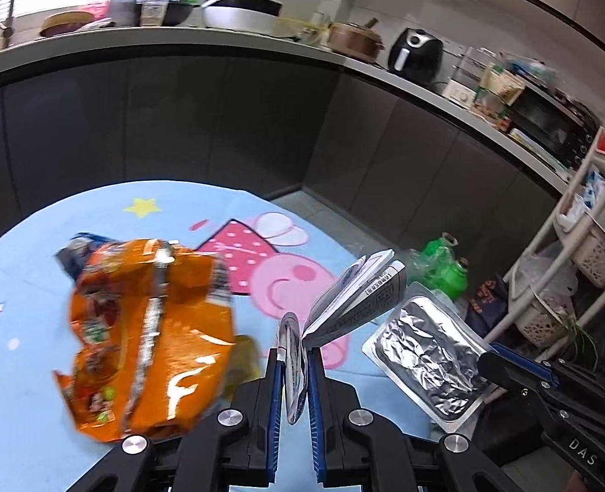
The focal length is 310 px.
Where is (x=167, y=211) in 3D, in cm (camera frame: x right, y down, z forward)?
(-18.2, -5.1, 39.0)

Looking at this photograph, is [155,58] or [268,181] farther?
[268,181]

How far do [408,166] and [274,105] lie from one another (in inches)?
25.26

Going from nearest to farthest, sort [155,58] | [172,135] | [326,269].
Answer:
[326,269]
[155,58]
[172,135]

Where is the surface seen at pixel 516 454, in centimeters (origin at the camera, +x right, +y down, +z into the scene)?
(67.0, 60.4, 60.5)

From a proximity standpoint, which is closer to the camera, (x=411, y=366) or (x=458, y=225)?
(x=411, y=366)

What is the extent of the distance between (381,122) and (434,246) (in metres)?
0.628

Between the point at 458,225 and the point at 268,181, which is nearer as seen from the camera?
the point at 458,225

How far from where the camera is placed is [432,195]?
51.19 inches

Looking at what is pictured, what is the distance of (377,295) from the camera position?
112mm

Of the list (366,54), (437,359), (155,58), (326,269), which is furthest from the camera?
(366,54)

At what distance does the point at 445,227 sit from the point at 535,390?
1305 millimetres

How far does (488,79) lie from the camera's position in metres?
1.062

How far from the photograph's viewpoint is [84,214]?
340 mm

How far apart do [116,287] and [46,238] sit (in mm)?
215

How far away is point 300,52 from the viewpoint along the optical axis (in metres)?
1.051

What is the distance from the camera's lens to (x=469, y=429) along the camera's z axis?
83.4cm

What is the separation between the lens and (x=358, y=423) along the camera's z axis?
0.068 metres

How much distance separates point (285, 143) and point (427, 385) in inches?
52.16

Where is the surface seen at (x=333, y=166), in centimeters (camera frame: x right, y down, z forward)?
(16.0, -41.5, 157.3)

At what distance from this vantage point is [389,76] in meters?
1.201

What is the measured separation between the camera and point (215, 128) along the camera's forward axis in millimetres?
990

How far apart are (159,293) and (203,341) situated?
0.157 feet
